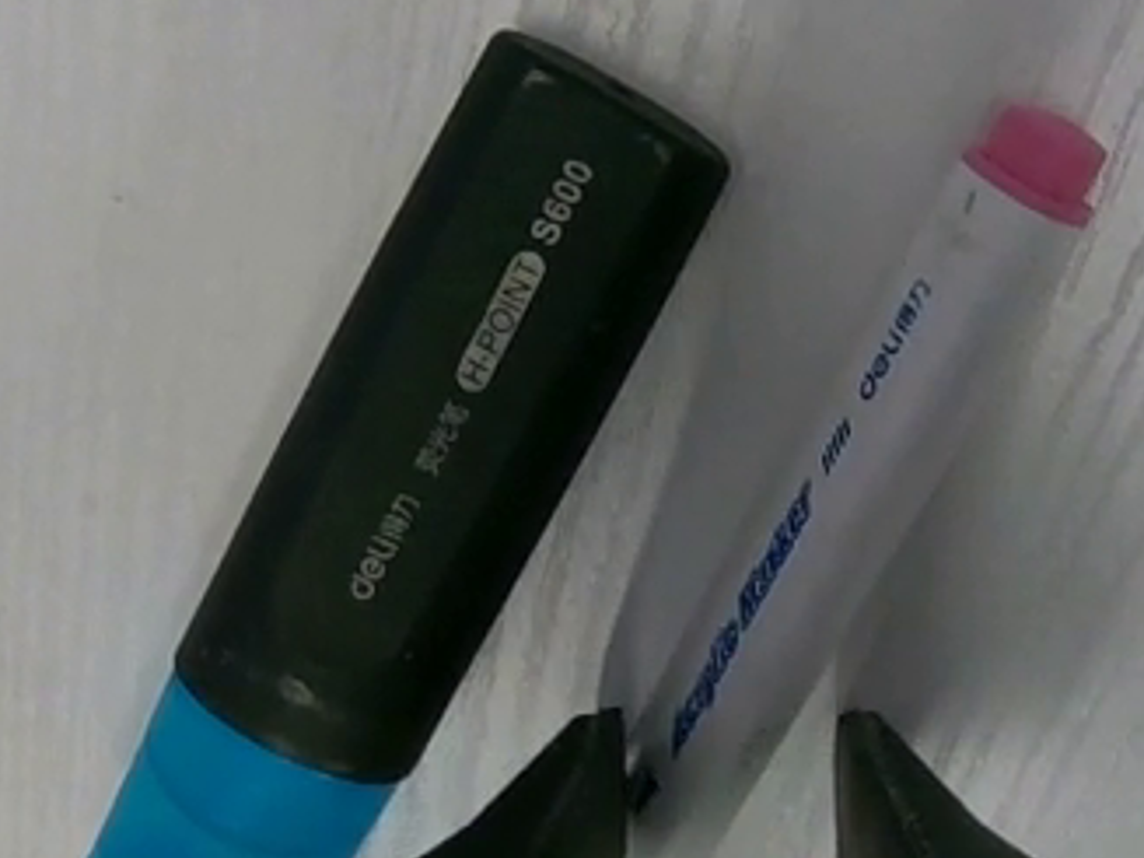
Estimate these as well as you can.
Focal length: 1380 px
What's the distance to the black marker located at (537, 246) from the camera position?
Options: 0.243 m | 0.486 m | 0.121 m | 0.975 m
0.121 m
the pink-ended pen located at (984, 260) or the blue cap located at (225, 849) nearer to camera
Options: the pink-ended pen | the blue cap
the pink-ended pen
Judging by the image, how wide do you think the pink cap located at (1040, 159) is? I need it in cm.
1.1 cm
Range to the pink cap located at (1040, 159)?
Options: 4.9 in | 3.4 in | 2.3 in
4.9 in
